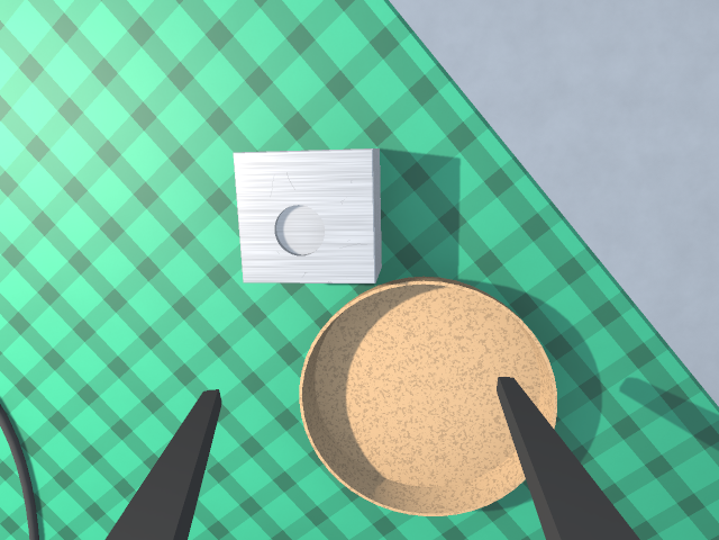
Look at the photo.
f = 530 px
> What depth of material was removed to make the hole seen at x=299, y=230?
0.3 centimetres
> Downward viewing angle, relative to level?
75 deg
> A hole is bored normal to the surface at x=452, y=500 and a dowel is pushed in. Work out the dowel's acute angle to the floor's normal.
82 deg
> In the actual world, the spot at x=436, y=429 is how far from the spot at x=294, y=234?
13.6 centimetres
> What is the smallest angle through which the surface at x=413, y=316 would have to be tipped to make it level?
0 deg
